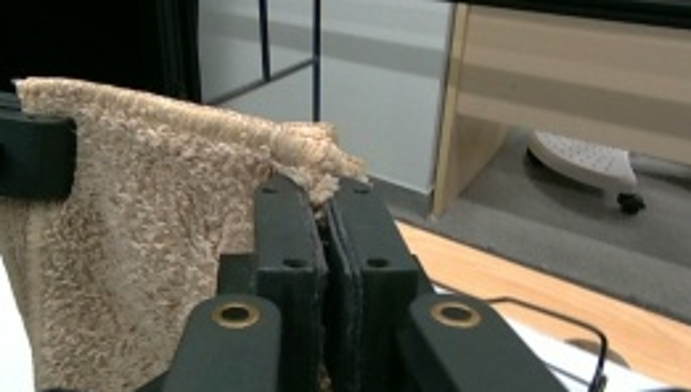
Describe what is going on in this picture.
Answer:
A dark gripper is holding the upper corner of a beige, fuzzy cloth, while another dark piece holds the cloth at the left. Behind them is an office-like room with wooden furniture panels, a grey floor and a pale wheeled base. A thin black cable lies on the surface at the lower right.
Can you tell how far the spot at pixel (x=451, y=160) is from the camera? Round it.
Answer:
1.6 m
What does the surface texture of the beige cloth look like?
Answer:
It looks fuzzy and looped, like terry cloth.
Which one is less deep in the scene, the towel @ (x=138, y=226) or the spot at pixel (x=393, y=250)?
Answer:
the spot at pixel (x=393, y=250)
how far is it the towel @ (x=138, y=226) to the spot at pixel (x=509, y=133)
Round it.
Answer:
2.1 m
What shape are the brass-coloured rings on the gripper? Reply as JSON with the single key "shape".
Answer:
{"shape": "round"}
Is the spot at pixel (x=398, y=173) farther from the camera than the spot at pixel (x=62, y=184), or is it the other way around?
Answer:
the spot at pixel (x=398, y=173)
